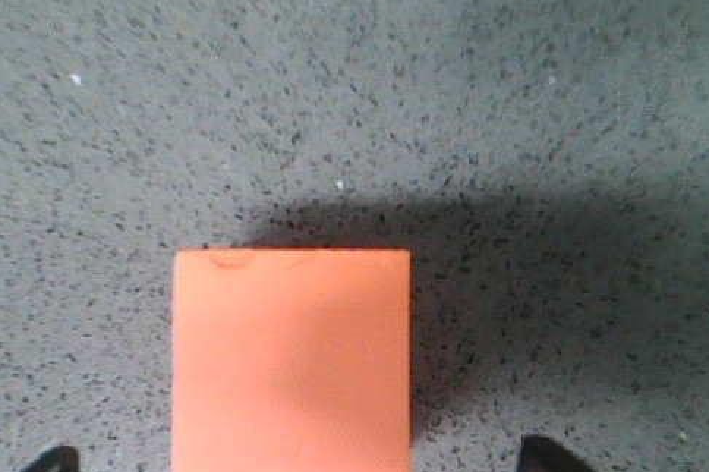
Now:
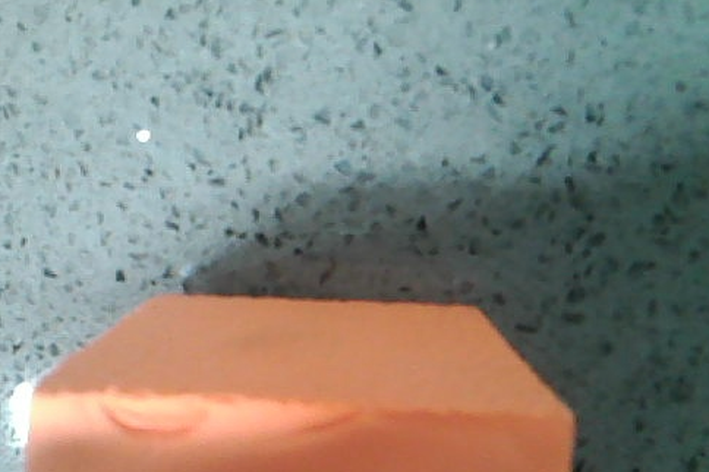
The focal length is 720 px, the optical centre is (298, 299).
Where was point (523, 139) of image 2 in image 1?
[436, 172]
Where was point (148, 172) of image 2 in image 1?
[227, 186]
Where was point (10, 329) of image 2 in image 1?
[135, 278]
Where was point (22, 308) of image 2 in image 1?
[144, 266]
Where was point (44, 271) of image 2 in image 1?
[160, 243]
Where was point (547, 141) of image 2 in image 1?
[448, 173]
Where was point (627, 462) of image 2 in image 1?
[498, 355]
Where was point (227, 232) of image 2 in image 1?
[271, 220]
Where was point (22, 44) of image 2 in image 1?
[161, 116]
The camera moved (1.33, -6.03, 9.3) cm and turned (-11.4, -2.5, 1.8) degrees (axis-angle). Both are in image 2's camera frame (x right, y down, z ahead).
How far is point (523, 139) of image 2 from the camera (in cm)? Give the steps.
Match in image 1: (436, 172)
Lens distortion: small
Without the rotation = (436, 172) rotated by (11.4, 2.5, -1.8) degrees = (471, 10)
Parallax in y = 10 - 139 = -129 px
Pixels from centre = 10 - 299 = -289 px
Depth = (focal length * move down - pixels from centre * move ahead) / parallax = (720 * (-6.03) - (-289) * 9.3) / (-129) = (-4341.6 - (-2687.7)) / (-129) = -1653.9 / (-129) = 12.8 cm
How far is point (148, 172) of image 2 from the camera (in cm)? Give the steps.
Match in image 1: (227, 186)
Lens distortion: small
Without the rotation = (227, 186) rotated by (11.4, 2.5, -1.8) degrees = (250, 35)
Parallax in y = 35 - 172 = -137 px
Pixels from centre = 35 - 299 = -264 px
Depth = (focal length * move down - pixels from centre * move ahead) / parallax = (720 * (-6.03) - (-264) * 9.3) / (-137) = (-4341.6 - (-2455.2)) / (-137) = -1886.4 / (-137) = 13.8 cm
